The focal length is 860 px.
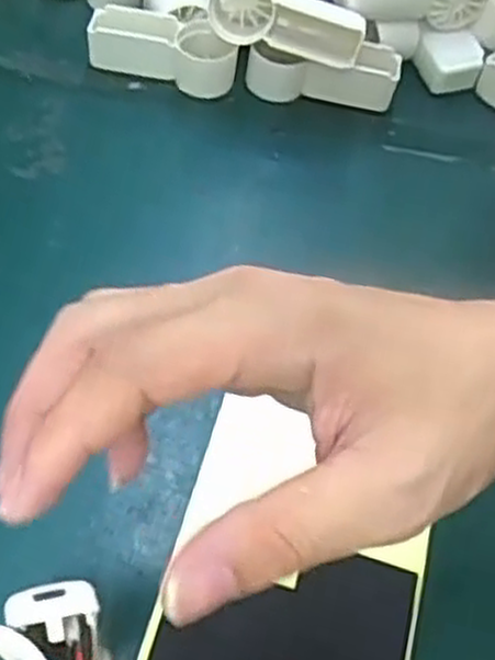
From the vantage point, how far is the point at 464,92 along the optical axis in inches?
22.26

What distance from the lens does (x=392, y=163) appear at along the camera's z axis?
20.87 inches

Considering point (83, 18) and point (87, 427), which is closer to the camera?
point (87, 427)

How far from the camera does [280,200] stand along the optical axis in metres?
0.51

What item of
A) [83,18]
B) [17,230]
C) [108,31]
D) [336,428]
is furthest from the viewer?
[83,18]

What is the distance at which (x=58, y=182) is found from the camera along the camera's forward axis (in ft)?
1.61

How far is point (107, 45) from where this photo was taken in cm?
52.6

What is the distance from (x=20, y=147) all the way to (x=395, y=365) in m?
0.35

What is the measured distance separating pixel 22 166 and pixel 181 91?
0.11 m

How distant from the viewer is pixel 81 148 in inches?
19.97

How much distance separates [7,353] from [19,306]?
29 mm

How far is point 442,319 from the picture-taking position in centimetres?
24.6

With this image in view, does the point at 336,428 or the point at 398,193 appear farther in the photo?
the point at 398,193

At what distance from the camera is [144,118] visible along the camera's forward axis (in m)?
0.53

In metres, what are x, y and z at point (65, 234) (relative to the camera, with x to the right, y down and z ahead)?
(-0.102, -0.054, 0.474)

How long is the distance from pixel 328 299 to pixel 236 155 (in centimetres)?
31.8

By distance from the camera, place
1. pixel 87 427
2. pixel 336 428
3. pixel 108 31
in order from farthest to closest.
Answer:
pixel 108 31, pixel 336 428, pixel 87 427

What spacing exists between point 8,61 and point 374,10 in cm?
23.2

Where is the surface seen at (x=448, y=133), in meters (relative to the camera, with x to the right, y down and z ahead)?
(0.123, -0.122, 0.545)

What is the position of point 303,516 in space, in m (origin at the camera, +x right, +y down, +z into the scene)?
(0.013, 0.046, 0.212)

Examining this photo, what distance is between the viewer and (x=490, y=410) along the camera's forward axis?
0.23 meters

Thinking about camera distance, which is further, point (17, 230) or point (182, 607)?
point (17, 230)
